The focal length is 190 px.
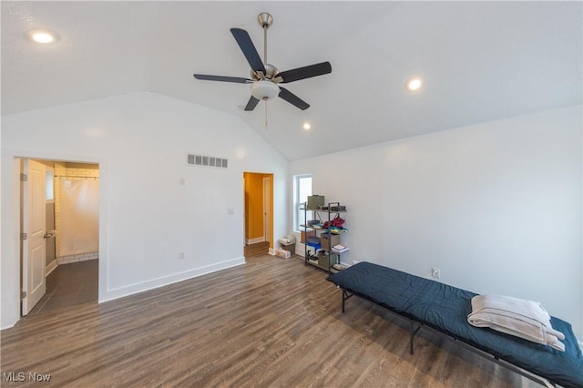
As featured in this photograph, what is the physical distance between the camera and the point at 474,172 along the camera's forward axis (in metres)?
2.46

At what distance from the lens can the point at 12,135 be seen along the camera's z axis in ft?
7.43

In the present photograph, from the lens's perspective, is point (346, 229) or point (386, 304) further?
point (346, 229)

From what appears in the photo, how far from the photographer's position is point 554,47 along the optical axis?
1.58m

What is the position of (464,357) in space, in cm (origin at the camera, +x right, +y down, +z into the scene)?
(166, 157, 186)

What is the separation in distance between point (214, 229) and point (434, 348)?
143 inches

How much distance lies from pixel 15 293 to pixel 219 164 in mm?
2992

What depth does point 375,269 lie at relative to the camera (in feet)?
9.58

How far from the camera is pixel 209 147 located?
373 cm

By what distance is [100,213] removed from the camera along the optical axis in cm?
277

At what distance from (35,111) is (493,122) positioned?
18.3ft

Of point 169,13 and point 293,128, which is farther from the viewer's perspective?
point 293,128

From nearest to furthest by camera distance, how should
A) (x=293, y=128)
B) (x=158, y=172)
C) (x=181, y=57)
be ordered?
(x=181, y=57)
(x=158, y=172)
(x=293, y=128)

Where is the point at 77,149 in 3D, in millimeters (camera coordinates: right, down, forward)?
(-2890, -598, 2611)

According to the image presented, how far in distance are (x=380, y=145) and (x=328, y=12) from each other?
2.23 metres

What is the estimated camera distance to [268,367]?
5.75 ft

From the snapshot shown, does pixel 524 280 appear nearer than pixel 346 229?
Yes

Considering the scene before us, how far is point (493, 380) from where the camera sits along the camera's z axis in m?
1.63

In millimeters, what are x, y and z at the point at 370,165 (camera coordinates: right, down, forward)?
(1433, -522, 3512)

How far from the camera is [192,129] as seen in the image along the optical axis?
354cm

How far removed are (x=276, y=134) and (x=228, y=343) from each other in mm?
3620

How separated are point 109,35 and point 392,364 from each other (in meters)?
3.80

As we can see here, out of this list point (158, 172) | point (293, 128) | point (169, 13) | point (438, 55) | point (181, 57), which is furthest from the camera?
point (293, 128)
